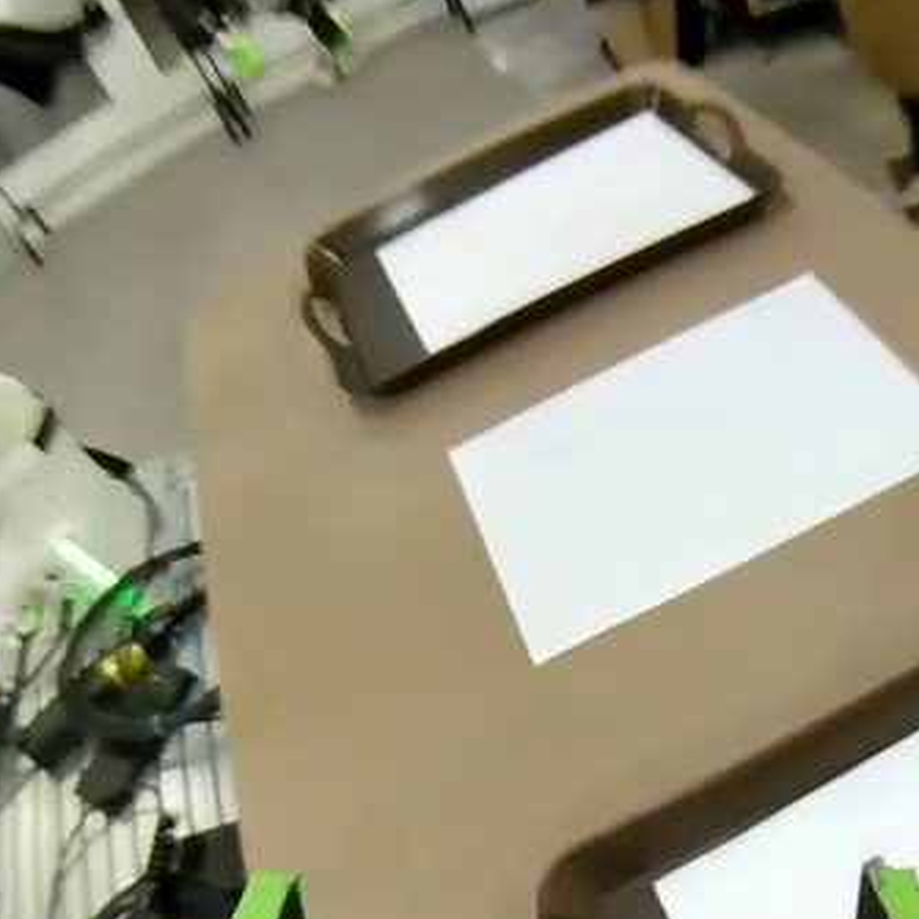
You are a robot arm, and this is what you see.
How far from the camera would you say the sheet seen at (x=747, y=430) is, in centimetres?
61.7 centimetres.
